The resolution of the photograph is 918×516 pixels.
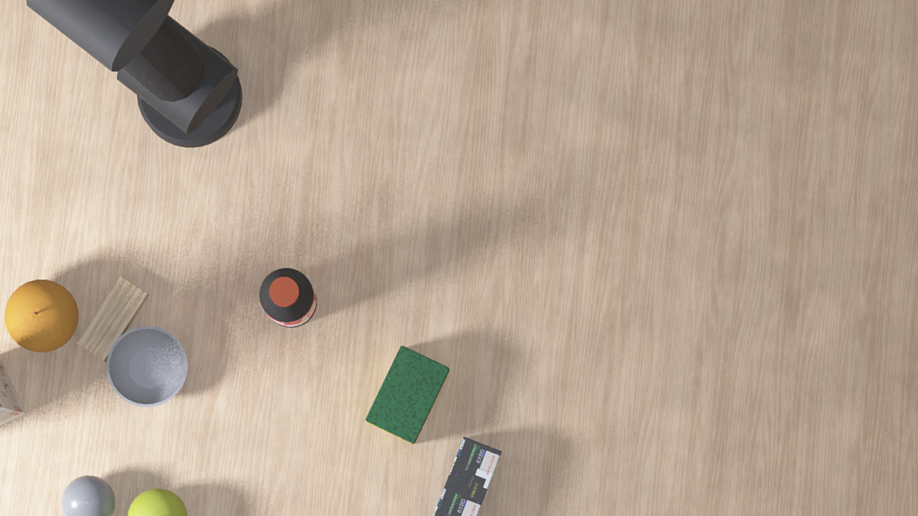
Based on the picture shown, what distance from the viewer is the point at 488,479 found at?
268.6cm

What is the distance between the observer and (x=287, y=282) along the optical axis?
8.569 ft

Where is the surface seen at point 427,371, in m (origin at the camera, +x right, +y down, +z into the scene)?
(-0.033, 0.120, 2.694)

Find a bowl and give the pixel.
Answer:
(146, 366)

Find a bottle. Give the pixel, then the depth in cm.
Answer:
(288, 297), 261.0 cm

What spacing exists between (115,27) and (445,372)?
2.385ft

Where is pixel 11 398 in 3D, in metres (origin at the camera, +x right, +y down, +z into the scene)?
(-0.468, 0.146, 2.670)

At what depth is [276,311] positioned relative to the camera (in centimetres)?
263.6

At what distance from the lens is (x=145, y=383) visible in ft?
8.947

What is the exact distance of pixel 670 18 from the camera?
277.5cm

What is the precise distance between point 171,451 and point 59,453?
0.120 metres

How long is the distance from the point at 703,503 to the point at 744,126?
409mm

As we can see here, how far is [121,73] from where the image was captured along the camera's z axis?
8.506 feet

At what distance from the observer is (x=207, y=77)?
8.447 feet

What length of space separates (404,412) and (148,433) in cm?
27.7

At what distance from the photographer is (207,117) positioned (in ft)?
8.687
